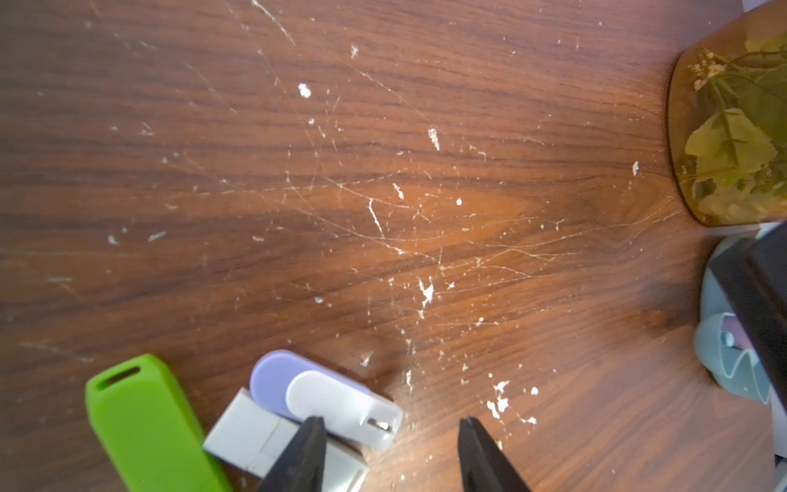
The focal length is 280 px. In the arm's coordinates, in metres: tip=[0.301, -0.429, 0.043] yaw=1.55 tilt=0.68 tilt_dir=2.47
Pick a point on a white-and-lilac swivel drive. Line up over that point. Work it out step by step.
White-and-lilac swivel drive: pixel (332, 400)
Where the gripper would land: (378, 402)
Gap right in the picture: about -0.019 m
Gap up in the picture: about 0.005 m
Picture right, in the arm's axes = (cos(yaw), sin(yaw)) = (cos(1.55), sin(1.55)) = (0.021, 1.000)
Picture up, in the arm's axes = (-sin(yaw), cos(yaw)) = (-1.000, 0.021)
Move = gap right * picture right + gap up * picture up = -0.019 * (0.021, 1.000) + 0.005 * (-1.000, 0.021) = (-0.005, -0.019) m
Goal = tip + move = (0.301, -0.429) + (-0.005, -0.019) = (0.296, -0.448) m
Distance to move = sqrt((-0.005)^2 + (-0.019)^2) = 0.01965 m
Lined up before the move (within 0.02 m)? 0.01965 < 0.02, so yes
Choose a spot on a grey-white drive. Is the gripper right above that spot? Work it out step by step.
Grey-white drive: pixel (250, 432)
Where the gripper would land: (378, 402)
Gap right in the picture: about -0.045 m
Gap up in the picture: about -0.002 m
Picture right, in the arm's axes = (cos(yaw), sin(yaw)) = (cos(1.55), sin(1.55)) = (0.021, 1.000)
Picture up, in the arm's axes = (-sin(yaw), cos(yaw)) = (-1.000, 0.021)
Move = gap right * picture right + gap up * picture up = -0.045 * (0.021, 1.000) + (-0.002) * (-1.000, 0.021) = (0.001, -0.045) m
Goal = tip + move = (0.301, -0.429) + (0.001, -0.045) = (0.302, -0.474) m
Distance to move = sqrt(0.001^2 + (-0.045)^2) = 0.045 m
Lined up (within 0.02 m)? 0.045 >= 0.02, so no
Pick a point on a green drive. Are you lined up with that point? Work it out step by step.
Green drive: pixel (145, 426)
Where the gripper would land: (378, 402)
Gap right in the picture: about -0.072 m
Gap up in the picture: about 0.007 m, after correcting for the viewing angle (in raw pixels, the point is below the landing spot)
Picture right, in the arm's axes = (cos(yaw), sin(yaw)) = (cos(1.55), sin(1.55)) = (0.021, 1.000)
Picture up, in the arm's axes = (-sin(yaw), cos(yaw)) = (-1.000, 0.021)
Move = gap right * picture right + gap up * picture up = -0.072 * (0.021, 1.000) + 0.007 * (-1.000, 0.021) = (-0.009, -0.072) m
Goal = tip + move = (0.301, -0.429) + (-0.009, -0.072) = (0.292, -0.501) m
Distance to move = sqrt((-0.009)^2 + (-0.072)^2) = 0.073 m
Lined up (within 0.02 m)? 0.073 >= 0.02, so no
